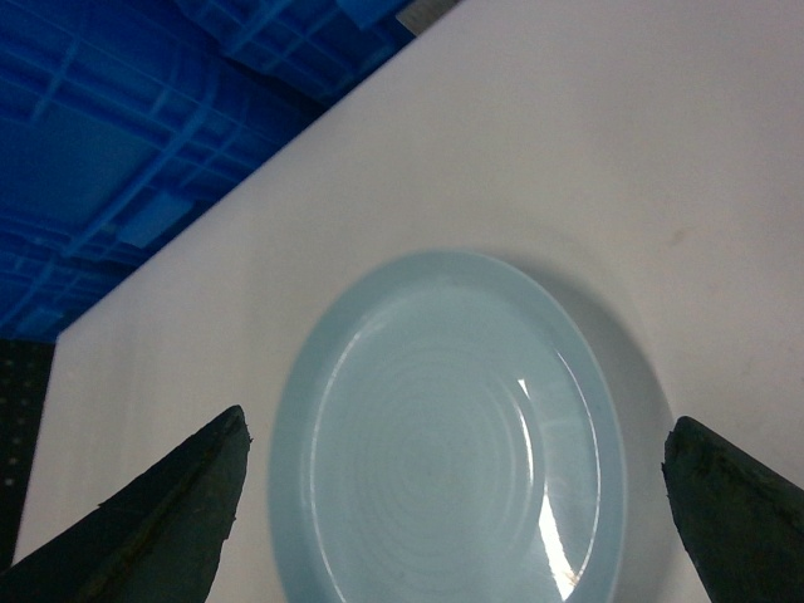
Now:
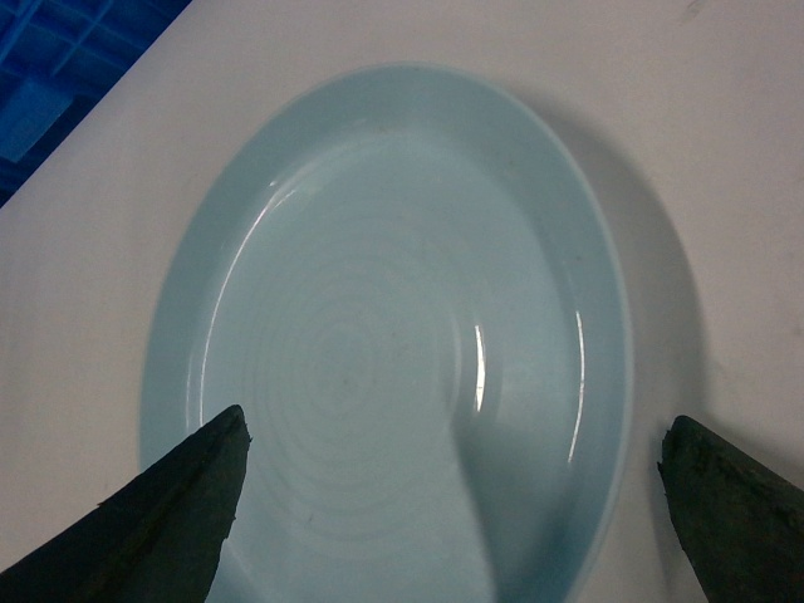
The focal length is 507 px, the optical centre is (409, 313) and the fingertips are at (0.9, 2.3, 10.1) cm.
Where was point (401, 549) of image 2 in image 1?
out of view
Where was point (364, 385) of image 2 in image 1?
[444, 477]
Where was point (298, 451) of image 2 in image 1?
[393, 524]
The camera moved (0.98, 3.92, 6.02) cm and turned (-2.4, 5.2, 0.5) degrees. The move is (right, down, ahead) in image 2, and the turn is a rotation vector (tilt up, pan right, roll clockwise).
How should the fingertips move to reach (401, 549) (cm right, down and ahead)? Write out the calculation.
In image 1: out of view, so can't triangulate
Depth ≈ 13.6 cm
Right of the camera = (x − centre x) × depth / focal length = (401 − 409) × 13.6 / 507 = -0.2 cm
Down from the camera = (y − centre y) × depth / focal length = (549 − 313) × 13.6 / 507 = 6.3 cm
Offset = (right, down, depth) − fingertips = (-0.2, 6.3, 13.6) − (0.9, 2.3, 10.1) = (-1.1, 4.0, 3.5) cm
Between the fingers? no
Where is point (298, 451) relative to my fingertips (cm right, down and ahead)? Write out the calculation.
In image 1: (393, 524)
Lens distortion: small
Without the rotation = (393, 524) rotated by (2.4, -5.2, -0.5) degrees = (349, 501)
Shift in x = 349 − 298 = 51 px
Pixels from centre = 349 − 409 = -60 px
Depth = (focal length × move right − pixels from centre × move ahead) / shift = (507 × 0.98 − (-60) × 6.02) / 51 = (496.86 − (-361.2)) / 51 = 858.06 / 51 = 16.8 cm
Right of the camera = (x − centre x) × depth / focal length = (298 − 409) × 16.8 / 507 = -3.7 cm
Down from the camera = (y − centre y) × depth / focal length = (451 − 313) × 16.8 / 507 = 4.6 cm
Offset = (right, down, depth) − fingertips = (-3.7, 4.6, 16.8) − (0.9, 2.3, 10.1) = (-4.6, 2.3, 6.7) cm
Between the fingers? no
